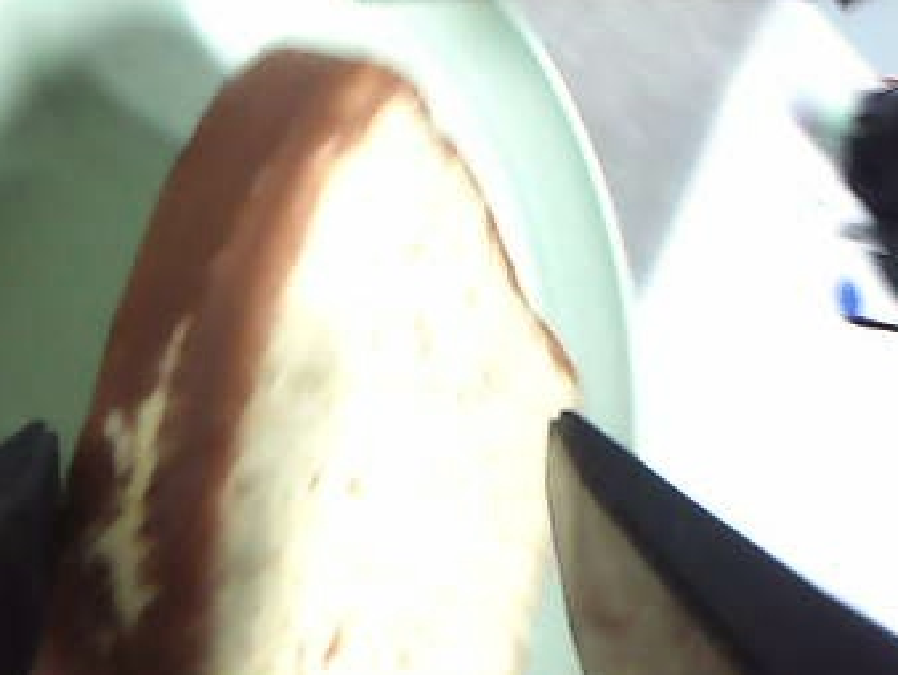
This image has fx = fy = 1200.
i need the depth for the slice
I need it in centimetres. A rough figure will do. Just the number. 12
